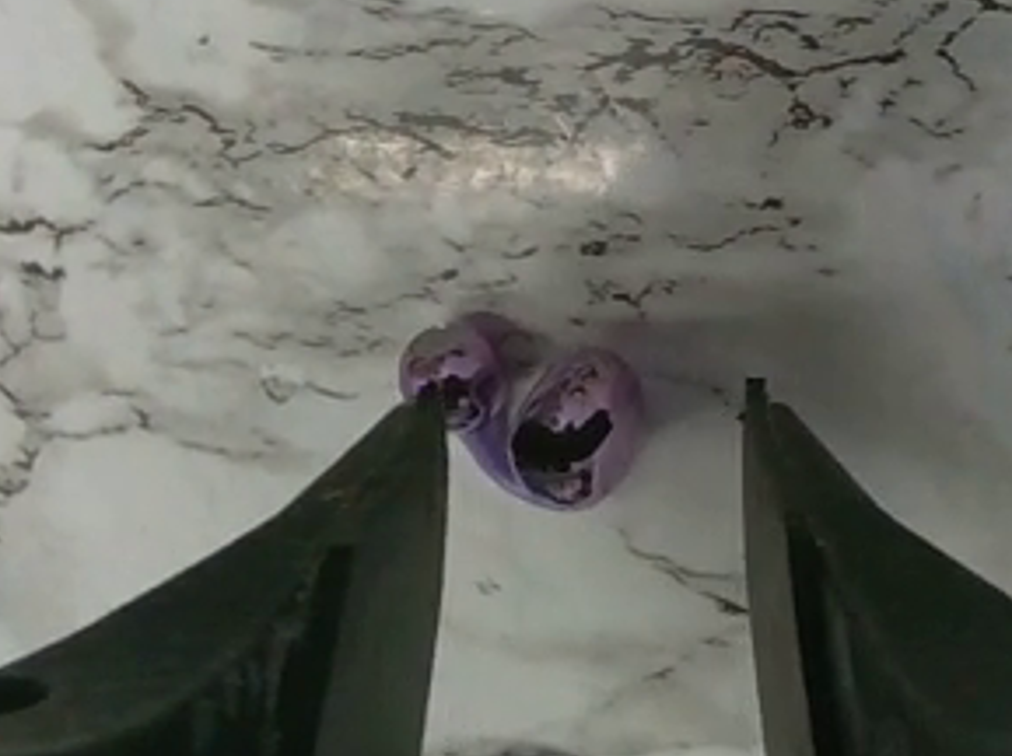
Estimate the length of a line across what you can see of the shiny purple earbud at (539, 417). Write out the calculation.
Physical size ~ 3.0 cm
Edge pixels: (401, 373), (634, 448)
Apparent size = sqrt((634 - 401)**2 + (448 - 373)**2) = 245 px
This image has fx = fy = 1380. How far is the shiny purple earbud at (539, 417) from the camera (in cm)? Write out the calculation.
Depth = focal length * physical size / apparent size = 1380 * 3.0 / 245 = 16.9 cm
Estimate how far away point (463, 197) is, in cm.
16.0
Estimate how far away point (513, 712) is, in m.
0.190
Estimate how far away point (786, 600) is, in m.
0.107
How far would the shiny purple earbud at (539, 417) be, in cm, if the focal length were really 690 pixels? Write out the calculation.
Depth = focal length * physical size / apparent size = 690 * 3.0 / 245 = 8.4 cm
